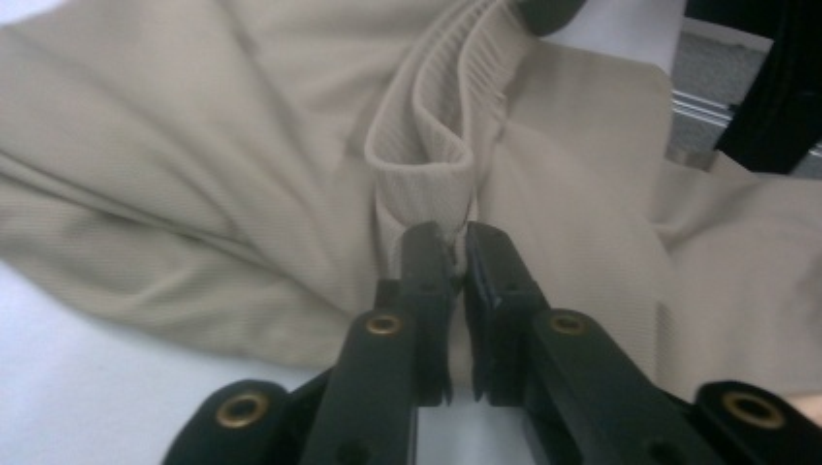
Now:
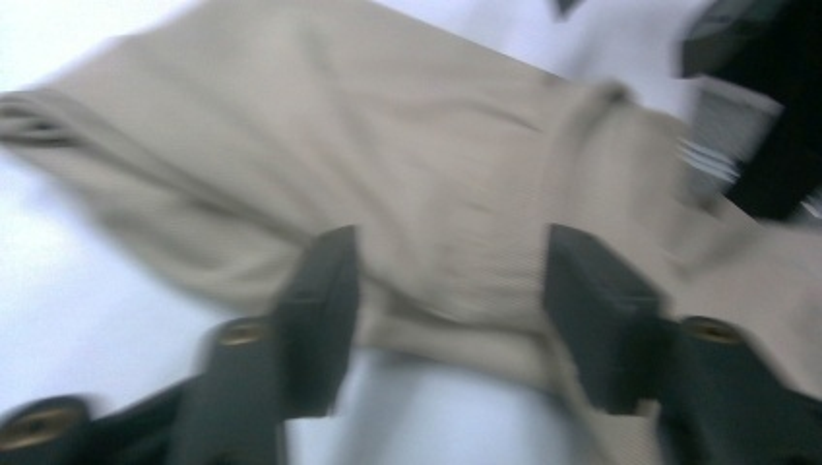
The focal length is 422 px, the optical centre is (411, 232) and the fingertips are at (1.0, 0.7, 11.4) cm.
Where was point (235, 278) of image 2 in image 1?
[154, 300]
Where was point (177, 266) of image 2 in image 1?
[89, 294]
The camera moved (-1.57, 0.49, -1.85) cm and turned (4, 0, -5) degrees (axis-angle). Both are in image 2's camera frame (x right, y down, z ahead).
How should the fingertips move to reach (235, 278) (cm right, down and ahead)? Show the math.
Same point in image 1: (154, 300)
Lens distortion: small
Without the rotation = (154, 300) rotated by (-4, 0, 5) degrees = (145, 307)
Shift in x = 145 - 235 = -90 px
Pixels from centre = 145 - 411 = -266 px
Depth = (focal length * move right - pixels from centre * move ahead) / shift = (422 * (-1.57) - (-266) * (-1.85)) / (-90) = (-662.54 - 492.1) / (-90) = -1154.64 / (-90) = 12.8 cm
Right of the camera = (x - centre x) * depth / focal length = (235 - 411) * 12.8 / 422 = -5.3 cm
Down from the camera = (y - centre y) * depth / focal length = (278 - 232) * 12.8 / 422 = 1.4 cm
From the fingertips = (right, down, depth) - fingertips = (-5.3, 1.4, 12.8) - (1.0, 0.7, 11.4) = (-6.3, 0.7, 1.4) cm
Would the fingertips close on that exact spot? no
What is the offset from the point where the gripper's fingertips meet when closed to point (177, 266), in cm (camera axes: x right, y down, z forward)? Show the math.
Same point in image 1: (89, 294)
Lens distortion: small
Without the rotation = (89, 294) rotated by (-4, 0, 5) degrees = (80, 296)
Shift in x = 80 - 177 = -97 px
Pixels from centre = 80 - 411 = -331 px
Depth = (focal length * move right - pixels from centre * move ahead) / shift = (422 * (-1.57) - (-331) * (-1.85)) / (-97) = (-662.54 - 612.35) / (-97) = -1274.89 / (-97) = 13.1 cm
Right of the camera = (x - centre x) * depth / focal length = (177 - 411) * 13.1 / 422 = -7.3 cm
Down from the camera = (y - centre y) * depth / focal length = (266 - 232) * 13.1 / 422 = 1.1 cm
From the fingertips = (right, down, depth) - fingertips = (-7.3, 1.1, 13.1) - (1.0, 0.7, 11.4) = (-8.3, 0.4, 1.7) cm
Would the fingertips close on that exact spot? no
